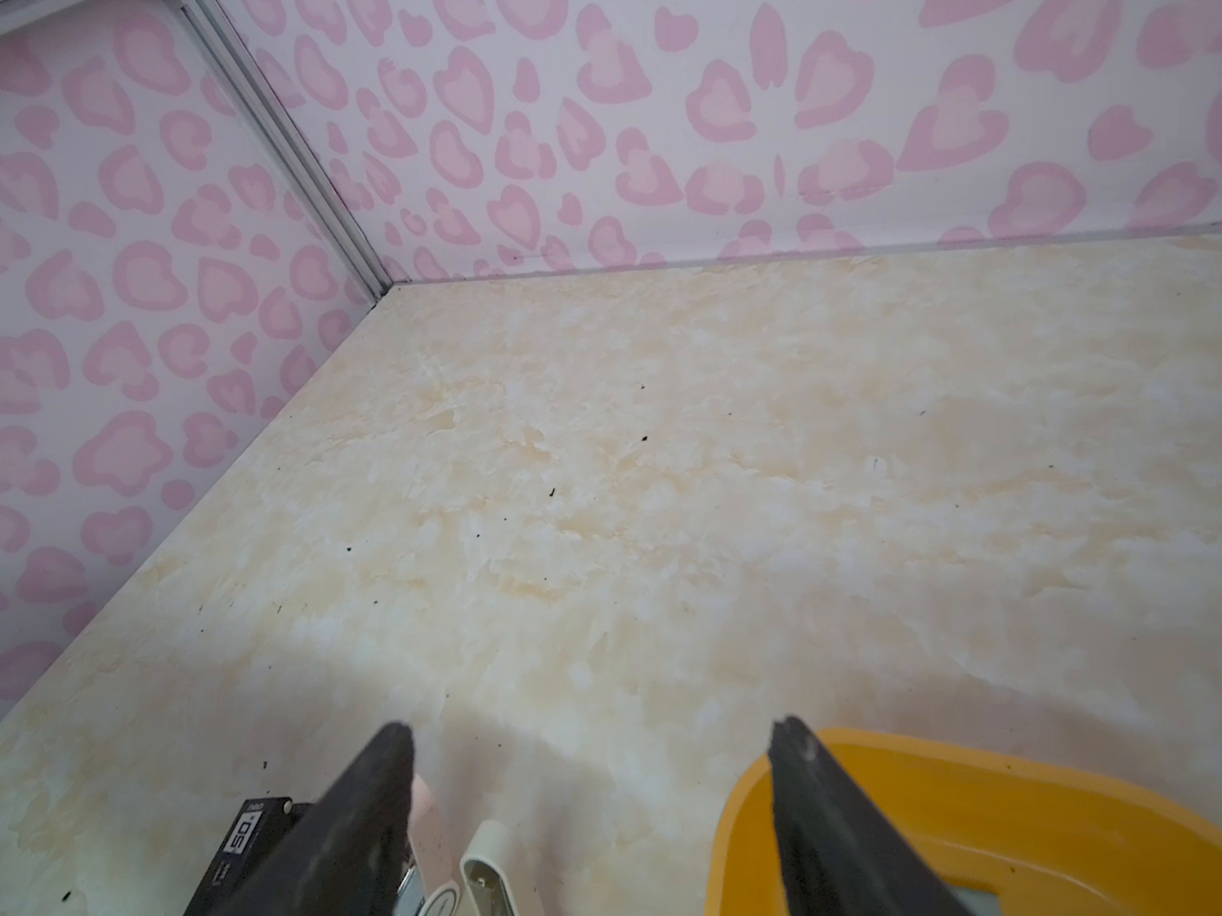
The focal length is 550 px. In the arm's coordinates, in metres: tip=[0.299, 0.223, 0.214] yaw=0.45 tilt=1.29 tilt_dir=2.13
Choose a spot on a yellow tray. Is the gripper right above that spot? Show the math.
Yellow tray: at (1084, 852)
Where the gripper would land: (730, 892)
Offset right in the image ≈ 0.120 m
Offset up in the image ≈ 0.009 m
Image right, in the arm's axes = (cos(yaw), sin(yaw)) = (cos(0.45), sin(0.45)) = (0.900, 0.435)
Image up, in the arm's axes = (-sin(yaw), cos(yaw)) = (-0.435, 0.900)
Move = offset right × image right + offset up × image up = 0.120 × (0.900, 0.435) + 0.009 × (-0.435, 0.900) = (0.104, 0.060) m
New position = tip + move = (0.299, 0.223) + (0.104, 0.060) = (0.403, 0.283) m
Length of the move = √(0.104² + 0.060²) = 0.120 m
Lined up (within 0.02 m)? 0.120 ≥ 0.02, so no
